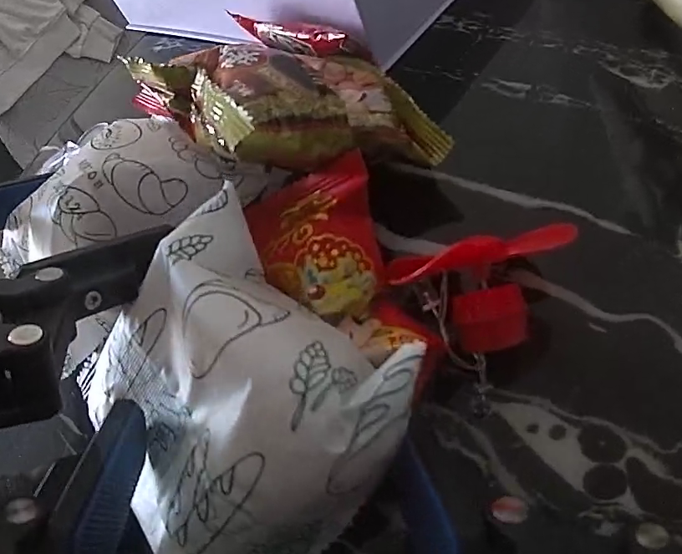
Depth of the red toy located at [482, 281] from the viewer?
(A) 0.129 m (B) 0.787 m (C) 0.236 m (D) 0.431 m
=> A
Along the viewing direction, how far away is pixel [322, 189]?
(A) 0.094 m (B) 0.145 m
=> B
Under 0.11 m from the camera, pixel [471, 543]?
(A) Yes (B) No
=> A
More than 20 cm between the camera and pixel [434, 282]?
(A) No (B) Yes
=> A
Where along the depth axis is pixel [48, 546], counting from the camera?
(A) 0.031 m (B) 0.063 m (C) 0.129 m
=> B
